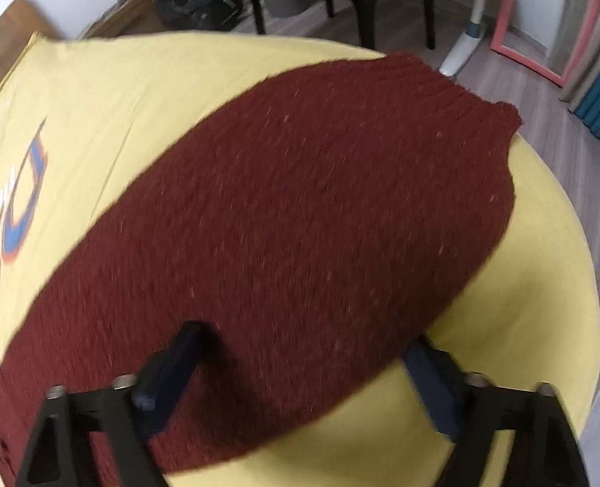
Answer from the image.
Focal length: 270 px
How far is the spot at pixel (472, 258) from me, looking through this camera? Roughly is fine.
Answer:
About 10 cm.
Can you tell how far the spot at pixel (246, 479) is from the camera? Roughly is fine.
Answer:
About 9 cm.
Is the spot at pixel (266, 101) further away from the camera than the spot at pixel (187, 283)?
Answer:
Yes.
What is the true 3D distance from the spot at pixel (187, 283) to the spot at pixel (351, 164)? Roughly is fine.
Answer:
About 9 cm.
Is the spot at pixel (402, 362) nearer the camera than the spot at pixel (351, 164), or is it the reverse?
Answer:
The spot at pixel (402, 362).
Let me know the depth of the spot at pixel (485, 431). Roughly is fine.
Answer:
About 4 cm.
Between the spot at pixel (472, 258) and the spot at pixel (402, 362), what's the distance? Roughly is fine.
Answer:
About 5 cm.
